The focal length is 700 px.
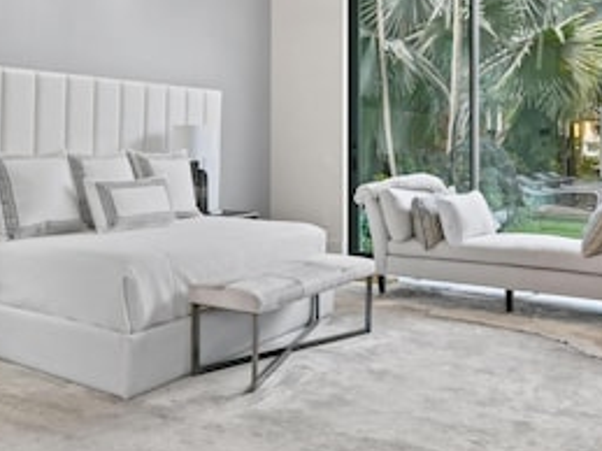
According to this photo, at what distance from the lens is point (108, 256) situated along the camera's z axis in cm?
310

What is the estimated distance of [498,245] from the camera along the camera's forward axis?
469 cm

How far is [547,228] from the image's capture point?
569cm

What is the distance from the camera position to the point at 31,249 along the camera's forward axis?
135 inches

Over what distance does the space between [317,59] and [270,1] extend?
0.84 m

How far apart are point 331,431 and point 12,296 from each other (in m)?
1.76

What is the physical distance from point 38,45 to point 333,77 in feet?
9.08

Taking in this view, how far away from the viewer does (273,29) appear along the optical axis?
6.84 metres

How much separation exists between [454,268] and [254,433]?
2.54m

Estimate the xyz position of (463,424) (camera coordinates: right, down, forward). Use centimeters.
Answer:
(64, 77, 285)

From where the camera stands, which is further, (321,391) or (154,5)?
(154,5)

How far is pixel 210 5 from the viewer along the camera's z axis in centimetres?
610

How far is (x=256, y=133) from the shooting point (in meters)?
6.78

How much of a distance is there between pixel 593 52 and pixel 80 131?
3.93m

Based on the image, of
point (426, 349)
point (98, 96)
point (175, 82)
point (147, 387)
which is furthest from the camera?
point (175, 82)

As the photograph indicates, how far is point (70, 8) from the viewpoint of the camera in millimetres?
4895

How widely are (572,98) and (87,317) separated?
4.14 metres

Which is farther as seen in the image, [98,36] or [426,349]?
[98,36]

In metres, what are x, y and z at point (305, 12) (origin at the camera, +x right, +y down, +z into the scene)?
(0.04, -2.07, 6.62)

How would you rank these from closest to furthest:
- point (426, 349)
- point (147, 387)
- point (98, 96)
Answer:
point (147, 387)
point (426, 349)
point (98, 96)

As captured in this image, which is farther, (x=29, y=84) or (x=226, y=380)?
(x=29, y=84)

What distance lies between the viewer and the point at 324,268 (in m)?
3.79

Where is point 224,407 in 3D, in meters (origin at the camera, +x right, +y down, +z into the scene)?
(-0.32, 0.74, 2.98)
